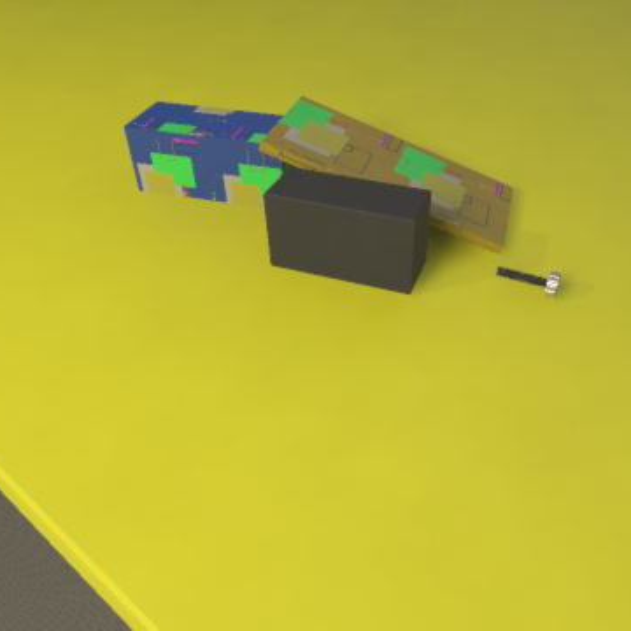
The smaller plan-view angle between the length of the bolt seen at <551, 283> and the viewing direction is 60°.
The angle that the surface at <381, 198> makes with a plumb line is 90°.
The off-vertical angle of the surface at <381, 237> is 0°.
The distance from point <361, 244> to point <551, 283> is 4.1 inches.
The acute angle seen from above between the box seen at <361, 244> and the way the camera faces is 65°.
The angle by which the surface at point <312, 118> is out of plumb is 72°.
